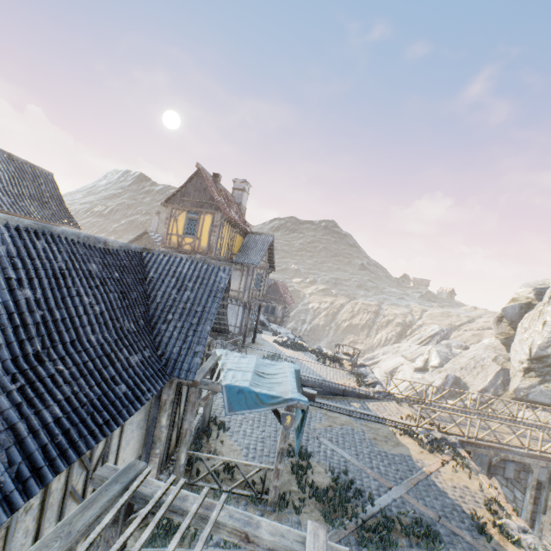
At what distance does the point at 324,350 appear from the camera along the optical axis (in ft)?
88.4

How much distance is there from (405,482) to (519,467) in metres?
8.88

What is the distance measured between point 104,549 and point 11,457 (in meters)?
2.14

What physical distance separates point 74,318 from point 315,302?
73.6 metres

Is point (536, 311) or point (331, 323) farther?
point (331, 323)

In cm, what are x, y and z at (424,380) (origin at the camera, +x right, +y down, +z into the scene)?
(2101, 1480, 3897)

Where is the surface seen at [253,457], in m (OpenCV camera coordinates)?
(-0.76, 6.34, 9.59)

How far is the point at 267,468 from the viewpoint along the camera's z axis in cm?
779

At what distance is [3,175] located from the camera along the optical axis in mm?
13055

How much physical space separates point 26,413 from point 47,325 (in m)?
1.55

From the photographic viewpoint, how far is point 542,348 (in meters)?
26.2

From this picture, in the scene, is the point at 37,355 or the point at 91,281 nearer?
the point at 37,355

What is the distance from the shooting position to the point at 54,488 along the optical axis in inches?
161

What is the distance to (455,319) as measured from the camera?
67250 millimetres

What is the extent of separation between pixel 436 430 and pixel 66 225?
22440 millimetres

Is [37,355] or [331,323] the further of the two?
[331,323]

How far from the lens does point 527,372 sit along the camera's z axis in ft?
89.6

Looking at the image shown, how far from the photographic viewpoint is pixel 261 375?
9.02 meters

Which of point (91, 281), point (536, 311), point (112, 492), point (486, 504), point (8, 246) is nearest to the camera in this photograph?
point (112, 492)

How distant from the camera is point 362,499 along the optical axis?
28.2 feet

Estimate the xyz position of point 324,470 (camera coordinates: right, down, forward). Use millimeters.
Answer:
(1701, 6818, 9633)

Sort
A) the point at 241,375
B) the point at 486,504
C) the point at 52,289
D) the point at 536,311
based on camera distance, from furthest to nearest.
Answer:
1. the point at 536,311
2. the point at 486,504
3. the point at 241,375
4. the point at 52,289

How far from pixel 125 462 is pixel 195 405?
1.98 metres
